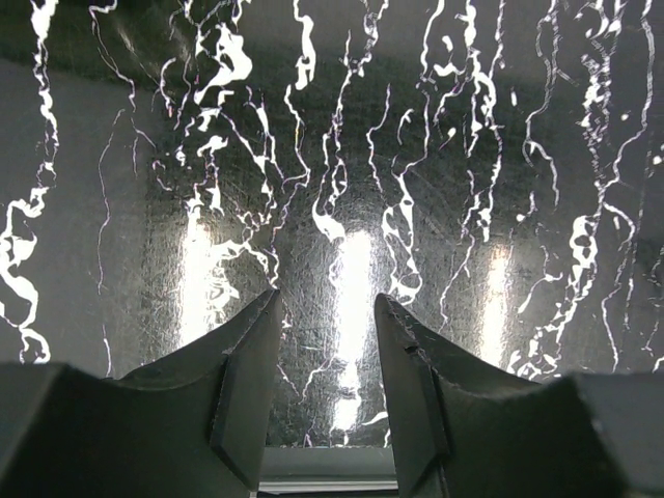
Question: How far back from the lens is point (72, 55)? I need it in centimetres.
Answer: 27.4 cm

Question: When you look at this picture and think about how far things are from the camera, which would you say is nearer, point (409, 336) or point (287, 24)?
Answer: Point (409, 336)

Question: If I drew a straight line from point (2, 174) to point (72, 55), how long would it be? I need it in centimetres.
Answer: 9.4 cm

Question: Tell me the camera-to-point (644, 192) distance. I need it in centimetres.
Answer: 34.5 cm

